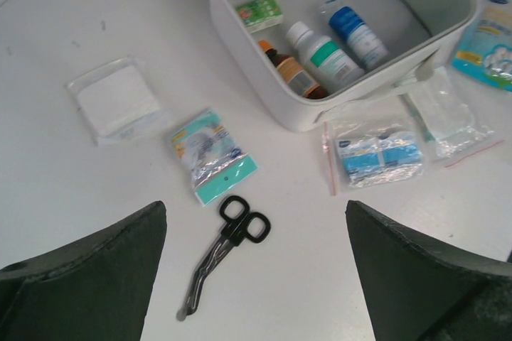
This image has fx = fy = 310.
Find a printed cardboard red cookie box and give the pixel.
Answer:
Not in frame.
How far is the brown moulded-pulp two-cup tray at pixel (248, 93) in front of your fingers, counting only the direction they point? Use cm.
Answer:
No brown moulded-pulp two-cup tray in view.
Do I correct left or right to get aligned with the black scissors at pixel (223, 249)?
Answer:
left
Is there a teal packet in this image? (Y/N)
Answer:
Y.
